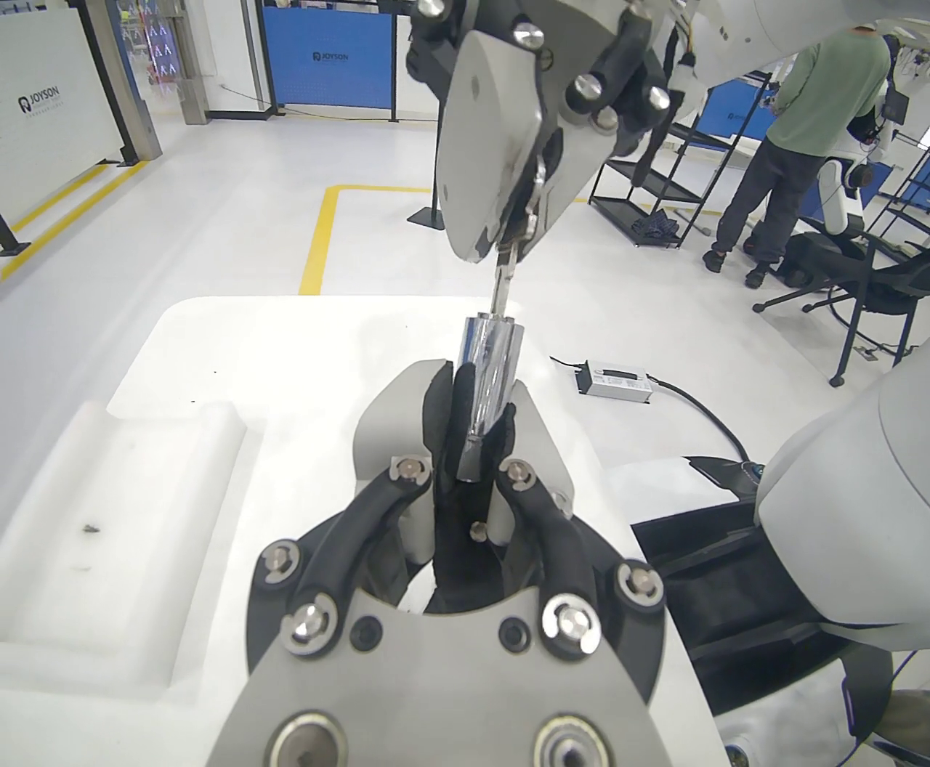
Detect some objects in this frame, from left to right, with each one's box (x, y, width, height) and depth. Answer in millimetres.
white foam tray: [0, 403, 246, 290], 285 mm
blue partition panel: [263, 7, 129, 101], 3711 mm
silver power adapter: [575, 360, 78, 43], 1367 mm
black metal shelf rack: [588, 71, 184, 177], 2797 mm

